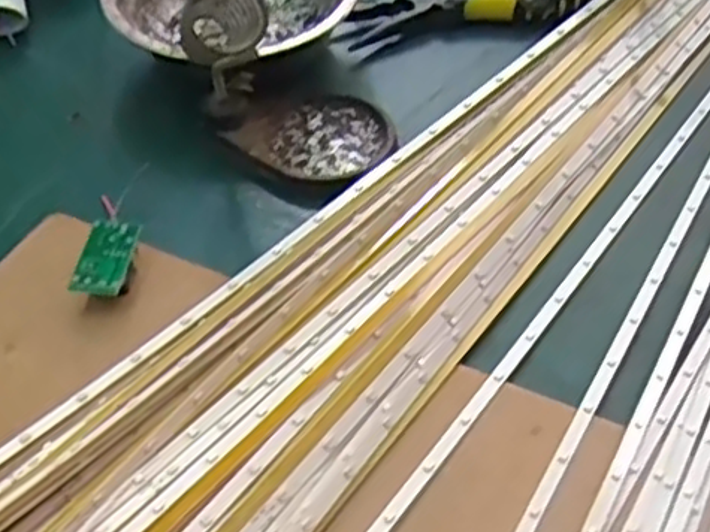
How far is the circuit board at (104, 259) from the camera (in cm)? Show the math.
Edge pixels: (117, 220), (95, 297)
Actual size ~ 3.3 cm
Apparent size = sqrt((117 - 95)**2 + (297 - 220)**2) = 80 px
Focal length ~ 900 px
Distance from the camera = focal length * actual size / apparent size = 900 * 3.3 / 80 = 37.1 cm
